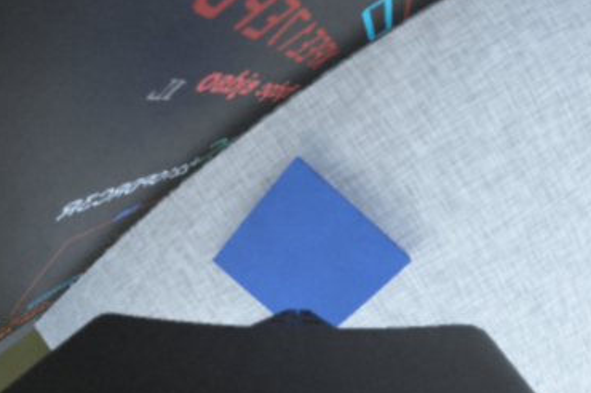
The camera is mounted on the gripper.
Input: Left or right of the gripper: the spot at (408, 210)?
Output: Right.
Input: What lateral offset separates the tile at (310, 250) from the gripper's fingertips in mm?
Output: Right 3 millimetres.
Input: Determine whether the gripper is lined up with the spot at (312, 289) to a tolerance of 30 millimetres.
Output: Yes.
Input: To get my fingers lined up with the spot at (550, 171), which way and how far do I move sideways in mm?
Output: Right 141 millimetres.
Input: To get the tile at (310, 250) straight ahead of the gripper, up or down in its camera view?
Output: Up.
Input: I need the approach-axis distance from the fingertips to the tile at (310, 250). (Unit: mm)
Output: 54 millimetres.
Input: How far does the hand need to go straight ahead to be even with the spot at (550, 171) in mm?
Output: 34 millimetres.
